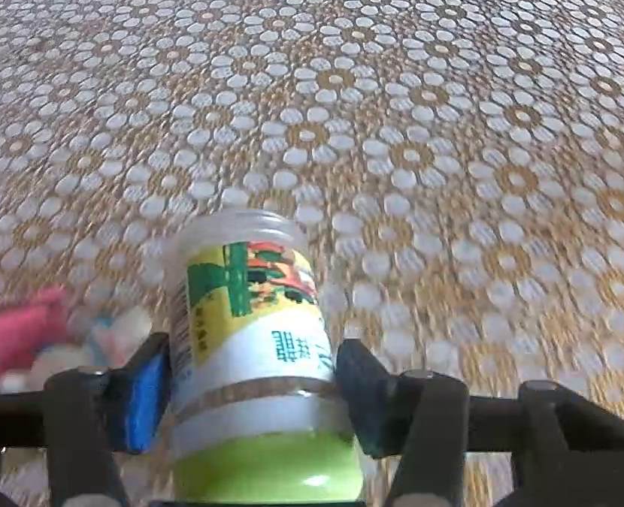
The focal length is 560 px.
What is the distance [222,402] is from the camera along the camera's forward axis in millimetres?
105

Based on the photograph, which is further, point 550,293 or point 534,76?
point 534,76

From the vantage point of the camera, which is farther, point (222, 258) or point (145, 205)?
point (145, 205)

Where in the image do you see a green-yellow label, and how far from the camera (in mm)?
[260, 344], 112 mm

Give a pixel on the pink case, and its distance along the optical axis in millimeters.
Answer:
(1, 336), 168 millimeters

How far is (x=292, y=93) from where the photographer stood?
273 millimetres

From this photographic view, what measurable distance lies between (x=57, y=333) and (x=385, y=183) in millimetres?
143

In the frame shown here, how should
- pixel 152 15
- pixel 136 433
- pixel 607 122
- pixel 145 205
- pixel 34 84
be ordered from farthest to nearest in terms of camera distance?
pixel 152 15
pixel 34 84
pixel 607 122
pixel 145 205
pixel 136 433

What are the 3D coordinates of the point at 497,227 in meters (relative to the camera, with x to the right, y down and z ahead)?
(0.075, -0.010, 0.219)

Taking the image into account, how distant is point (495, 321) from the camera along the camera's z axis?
195mm

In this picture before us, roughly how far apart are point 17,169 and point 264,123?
12.6 cm

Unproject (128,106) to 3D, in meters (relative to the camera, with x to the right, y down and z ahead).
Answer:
(-0.095, -0.076, 0.273)

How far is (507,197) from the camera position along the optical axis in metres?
0.228

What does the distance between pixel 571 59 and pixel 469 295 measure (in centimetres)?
17.8

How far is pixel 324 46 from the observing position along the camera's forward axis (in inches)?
11.71

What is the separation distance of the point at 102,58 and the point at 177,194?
0.429 feet

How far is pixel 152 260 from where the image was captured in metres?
0.215

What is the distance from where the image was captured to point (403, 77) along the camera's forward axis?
0.277 meters

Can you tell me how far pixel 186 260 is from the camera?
5.20 inches
